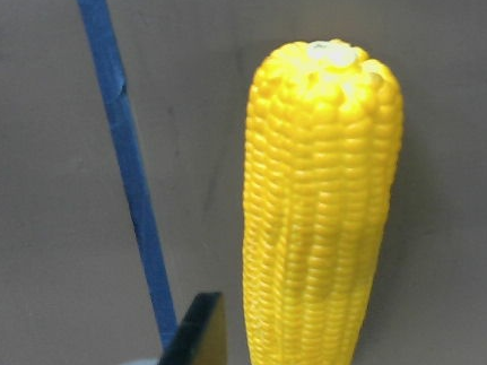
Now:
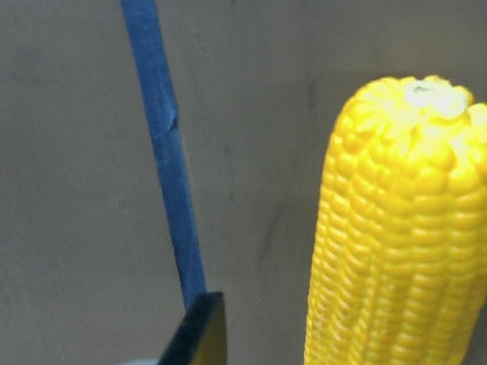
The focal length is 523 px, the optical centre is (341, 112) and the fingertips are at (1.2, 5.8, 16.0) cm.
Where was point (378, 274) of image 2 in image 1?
[291, 194]
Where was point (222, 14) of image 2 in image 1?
out of view
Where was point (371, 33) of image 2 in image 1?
[285, 6]
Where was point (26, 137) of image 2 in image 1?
out of view
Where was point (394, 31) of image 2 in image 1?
[304, 4]
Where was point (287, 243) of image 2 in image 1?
[226, 192]
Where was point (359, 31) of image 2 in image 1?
[276, 5]
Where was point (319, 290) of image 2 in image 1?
[249, 219]
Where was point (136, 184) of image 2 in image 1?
[92, 145]
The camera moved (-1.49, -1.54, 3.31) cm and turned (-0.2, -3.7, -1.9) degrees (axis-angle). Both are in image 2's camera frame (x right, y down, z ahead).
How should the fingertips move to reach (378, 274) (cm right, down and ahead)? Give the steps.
In image 1: (291, 194)
Lens distortion: small
Without the rotation = (291, 194) rotated by (0.2, 3.7, 1.9) degrees = (322, 191)
Disparity in y = 191 - 274 = -83 px
Pixels from centre = 191 - 112 = 79 px
Depth = (focal length · move down - pixels from centre · move ahead) / disparity = (523 · (-1.54) - 79 · 3.31) / (-83) = (-805.42 - 261.49) / (-83) = -1066.91 / (-83) = 12.9 cm
Right of the camera = (x - centre x) · depth / focal length = (378 - 341) · 12.9 / 523 = 0.9 cm
Down from the camera = (y - centre y) · depth / focal length = (274 - 112) · 12.9 / 523 = 4.0 cm
From the fingertips = (right, down, depth) - fingertips = (0.9, 4.0, 12.9) - (1.2, 5.8, 16.0) = (-0.3, -1.8, -3.1) cm
Is that point where the fingertips would close? no
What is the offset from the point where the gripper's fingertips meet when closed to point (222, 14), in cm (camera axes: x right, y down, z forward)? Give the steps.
In image 1: out of view, so can't triangulate
Depth by eye ≈ 15.2 cm
Right of the camera = (x - centre x) · depth / focal length = (222 - 341) · 15.2 / 523 = -3.5 cm
Down from the camera = (y - centre y) · depth / focal length = (14 - 112) · 15.2 / 523 = -2.8 cm
From the fingertips = (right, down, depth) - fingertips = (-3.5, -2.8, 15.2) - (1.2, 5.8, 16.0) = (-4.7, -8.6, -0.8) cm
Is that point where the fingertips would close? no
